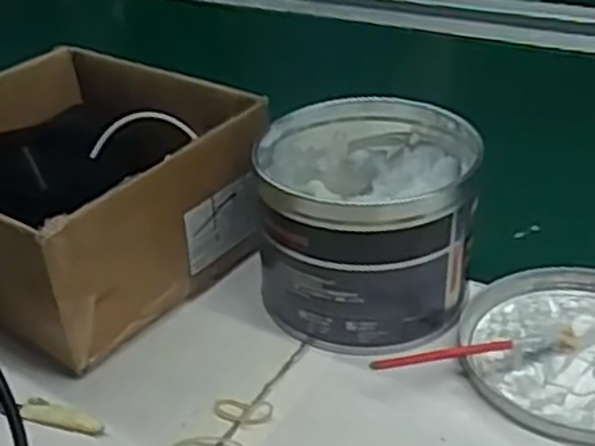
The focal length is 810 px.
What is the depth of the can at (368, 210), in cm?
49.5
